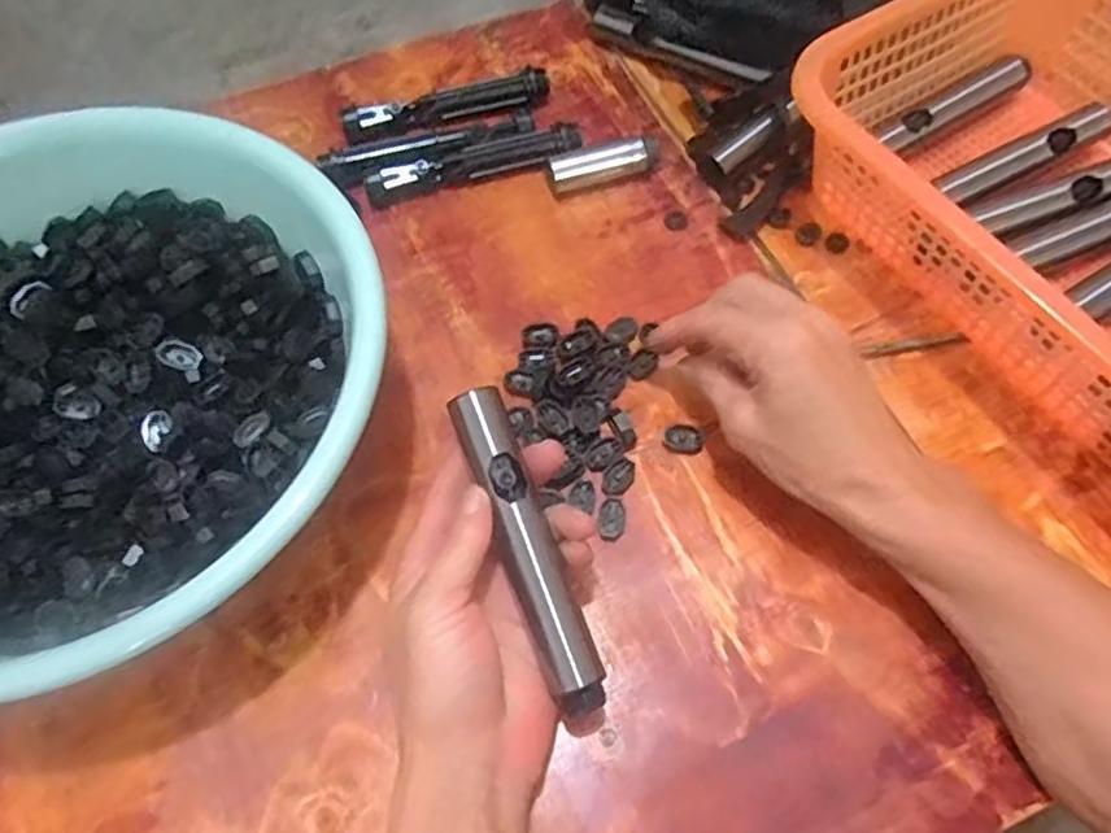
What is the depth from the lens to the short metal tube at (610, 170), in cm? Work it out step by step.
Opposite edges: (549, 178), (658, 151)
Physical span across the view ≈ 7.5 cm
Apparent span = √((658 - 549)² + (178 - 151)²) = 112 px
Focal length ≈ 780 px
Distance from the camera = focal length · physical span / apparent span = 780 · 7.5 / 112 = 52.2 cm
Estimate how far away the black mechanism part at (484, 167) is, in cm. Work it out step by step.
Opposite edges: (365, 193), (581, 134)
Physical span across the view ≈ 14.7 cm
Apparent span = √((581 - 365)² + (193 - 134)²) = 224 px
Distance from the camera = focal length · physical span / apparent span = 780 · 14.7 / 224 = 51.2 cm
